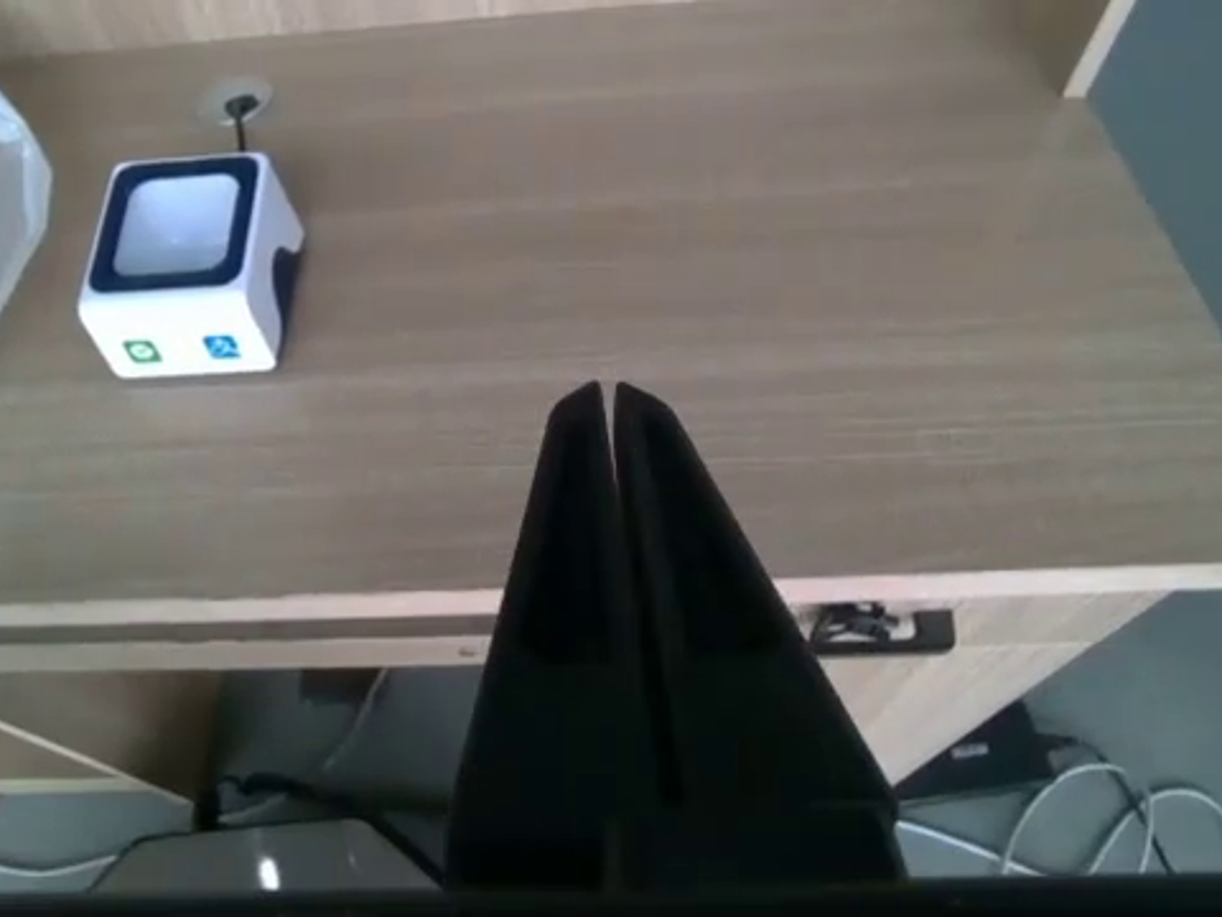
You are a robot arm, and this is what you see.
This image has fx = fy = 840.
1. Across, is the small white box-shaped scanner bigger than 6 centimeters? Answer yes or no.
Yes.
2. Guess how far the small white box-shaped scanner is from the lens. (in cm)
44.5
